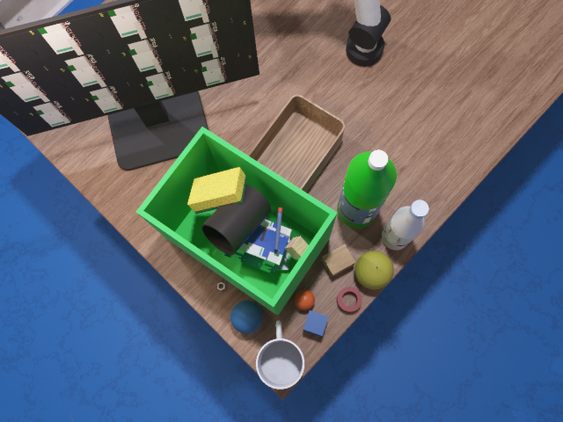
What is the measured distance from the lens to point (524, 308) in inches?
65.63

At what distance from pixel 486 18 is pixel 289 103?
54.9 cm

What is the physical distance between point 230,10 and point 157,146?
1.360ft

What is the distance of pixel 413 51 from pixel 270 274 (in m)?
0.639

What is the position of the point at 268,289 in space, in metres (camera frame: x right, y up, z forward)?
(-0.027, -0.168, 1.101)

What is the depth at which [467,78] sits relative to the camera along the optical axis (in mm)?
1224

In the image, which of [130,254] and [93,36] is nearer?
[93,36]

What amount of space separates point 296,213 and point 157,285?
825 millimetres

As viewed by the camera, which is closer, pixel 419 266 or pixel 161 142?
pixel 161 142

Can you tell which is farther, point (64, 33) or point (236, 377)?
point (236, 377)

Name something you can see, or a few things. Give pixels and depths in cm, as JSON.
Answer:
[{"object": "block", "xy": [316, 323], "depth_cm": 104.4}, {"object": "sponge", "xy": [217, 190], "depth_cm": 94.6}]

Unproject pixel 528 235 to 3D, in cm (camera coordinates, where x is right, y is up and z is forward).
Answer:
(82.6, -8.1, 172.9)

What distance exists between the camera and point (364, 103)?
3.982 feet

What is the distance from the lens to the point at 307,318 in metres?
1.047

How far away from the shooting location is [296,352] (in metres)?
1.065

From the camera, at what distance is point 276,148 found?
3.892 feet

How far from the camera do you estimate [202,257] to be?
903 mm

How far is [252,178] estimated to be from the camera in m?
1.044
